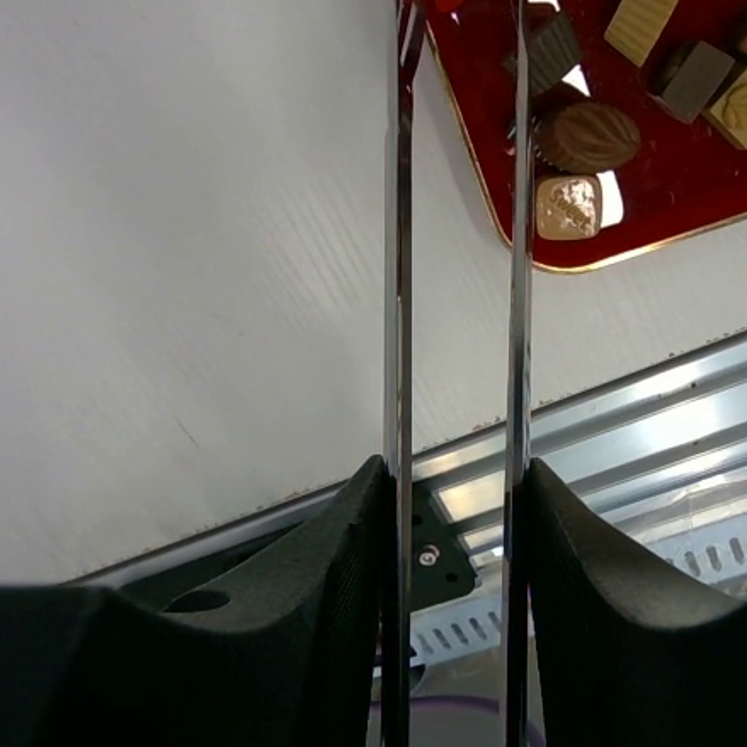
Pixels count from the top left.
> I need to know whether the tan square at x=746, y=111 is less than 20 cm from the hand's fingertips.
Yep
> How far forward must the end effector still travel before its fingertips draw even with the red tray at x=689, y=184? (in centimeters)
Around 13.9 cm to go.
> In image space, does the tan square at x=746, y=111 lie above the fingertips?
Yep.
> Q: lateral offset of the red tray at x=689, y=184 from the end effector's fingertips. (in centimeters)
My estimate is 8.7 cm to the right.
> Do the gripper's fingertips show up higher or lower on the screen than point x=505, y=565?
In the image, the gripper's fingertips appear higher than point x=505, y=565.
